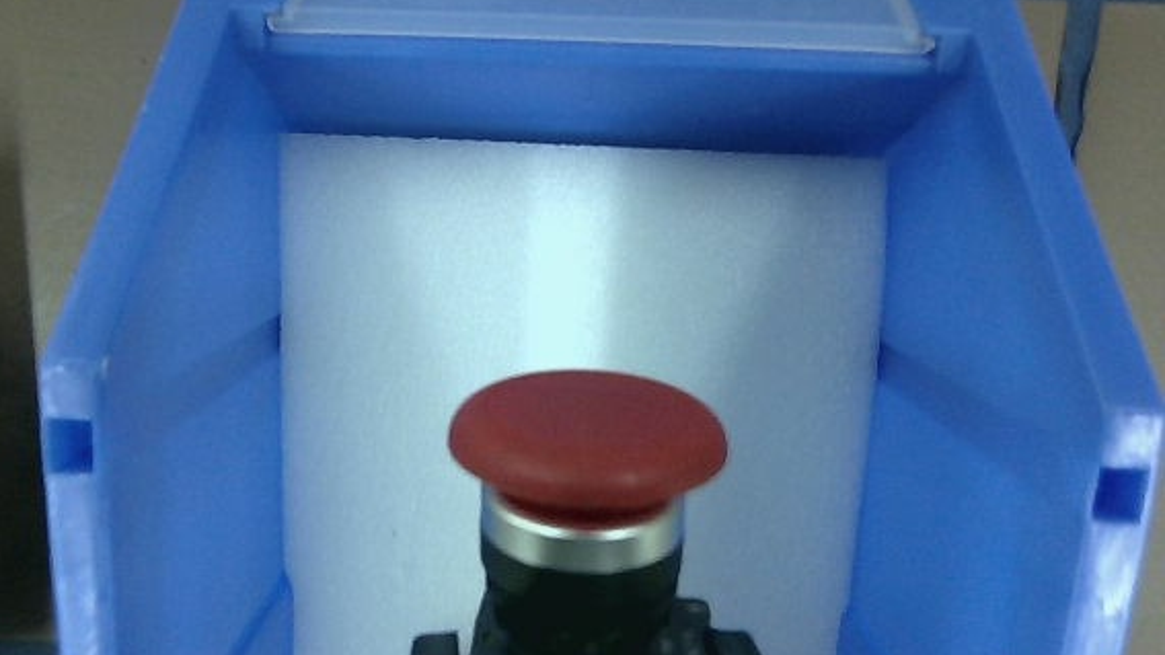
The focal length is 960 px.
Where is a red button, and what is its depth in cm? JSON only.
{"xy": [596, 448], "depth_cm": 14.0}
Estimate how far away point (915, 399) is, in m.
0.25
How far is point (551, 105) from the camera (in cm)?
25.2
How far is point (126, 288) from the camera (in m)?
0.18
